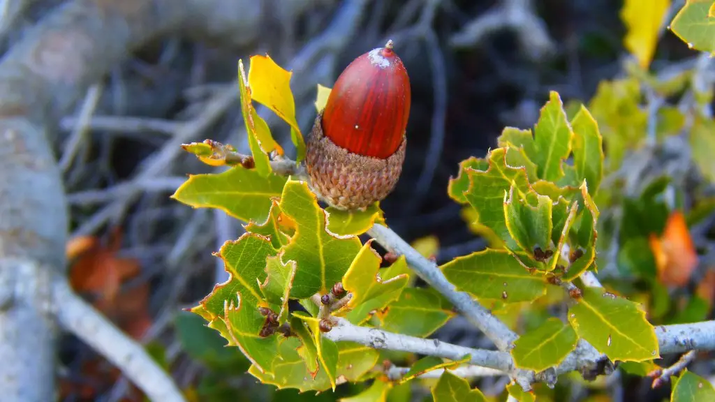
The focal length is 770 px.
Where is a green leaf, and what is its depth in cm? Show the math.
Location: (255, 126)
Edges: (238, 61), (267, 175)
Size in pixels = √((267 - 238)² + (175 - 61)²) = 118 px
Actual size ≈ 1.9 cm
Distance from the camera = focal length · actual size / size in pixels = 770 · 1.9 / 118 = 12.4 cm
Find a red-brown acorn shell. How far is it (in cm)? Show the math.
Location: (369, 105)
Edges: (355, 152), (389, 40)
Size in pixels = √((389 - 355)² + (152 - 40)²) = 117 px
Actual size ≈ 1.9 cm
Distance from the camera = focal length · actual size / size in pixels = 770 · 1.9 / 117 = 12.5 cm
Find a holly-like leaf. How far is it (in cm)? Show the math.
Location: (315, 243)
Edges: (295, 180), (327, 290)
Size in pixels = √((327 - 295)² + (290 - 180)²) = 115 px
Actual size ≈ 1.7 cm
Distance from the camera = focal length · actual size / size in pixels = 770 · 1.7 / 115 = 11.4 cm
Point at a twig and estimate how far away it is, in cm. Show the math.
Location: (417, 345)
Edges: (325, 333), (512, 365)
Size in pixels = √((512 - 325)² + (365 - 333)²) = 190 px
Actual size ≈ 3.1 cm
Distance from the camera = focal length · actual size / size in pixels = 770 · 3.1 / 190 = 12.6 cm
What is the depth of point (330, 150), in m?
0.131
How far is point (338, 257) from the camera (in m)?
0.116
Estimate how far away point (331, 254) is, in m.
0.116
